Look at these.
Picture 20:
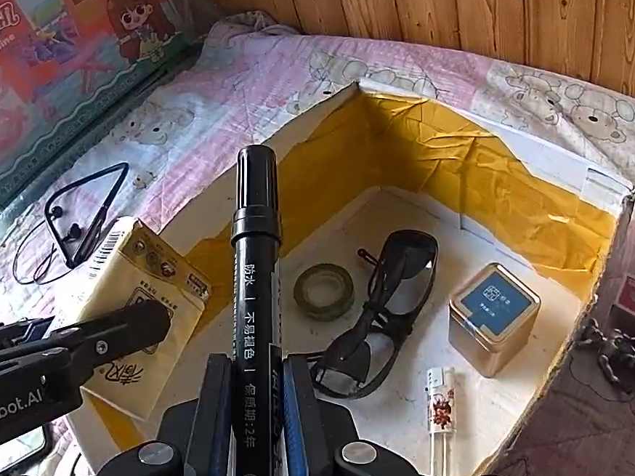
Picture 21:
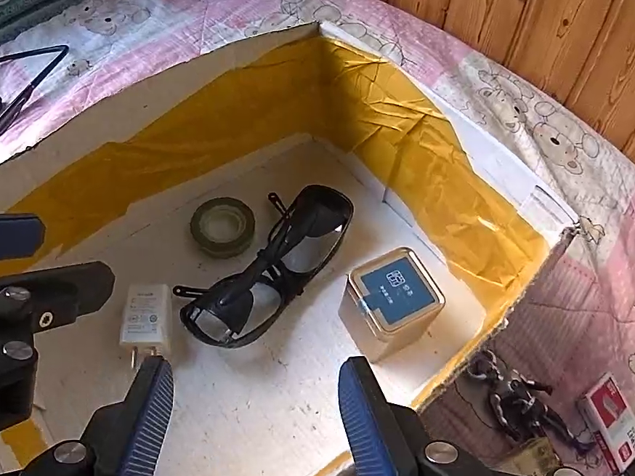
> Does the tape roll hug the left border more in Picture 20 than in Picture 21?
no
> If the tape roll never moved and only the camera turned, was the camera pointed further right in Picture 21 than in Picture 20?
yes
